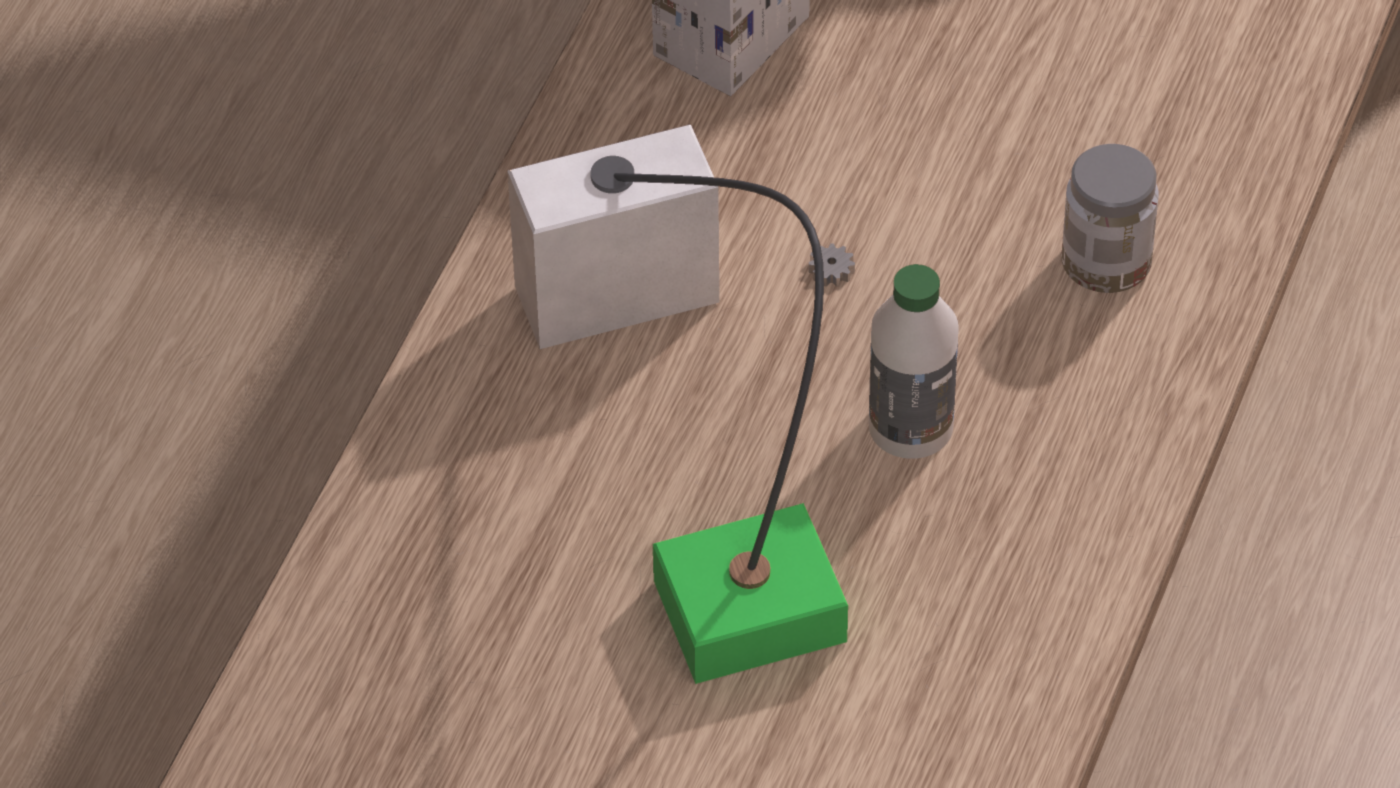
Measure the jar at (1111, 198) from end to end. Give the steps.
True span ≈ 10.4 cm
Edge pixels: (1104, 292), (1116, 144)
Span in pixels = √((1116 - 1104)² + (292 - 144)²) = 148 px
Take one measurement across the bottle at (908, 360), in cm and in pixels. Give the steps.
True span ≈ 5.6 cm
Edge pixels: (870, 359), (956, 362)
Span in pixels = √((956 - 870)² + (362 - 359)²) = 86 px
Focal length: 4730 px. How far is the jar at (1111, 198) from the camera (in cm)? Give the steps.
Distance from the camera = focal length × true span / span in pixels = 4730 × 10.4 / 148 = 332.4 cm
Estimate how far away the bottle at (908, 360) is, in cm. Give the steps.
Distance from the camera = focal length × true span / span in pixels = 4730 × 5.6 / 86 = 308.0 cm
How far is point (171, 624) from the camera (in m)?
3.847
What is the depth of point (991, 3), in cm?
342.3
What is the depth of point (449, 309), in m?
3.247
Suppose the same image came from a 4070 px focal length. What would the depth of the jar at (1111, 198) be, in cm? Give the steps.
Distance from the camera = focal length × true span / span in pixels = 4070 × 10.4 / 148 = 286.0 cm
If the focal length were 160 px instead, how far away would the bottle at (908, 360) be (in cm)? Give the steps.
Distance from the camera = focal length × true span / span in pixels = 160 × 5.6 / 86 = 10.4 cm
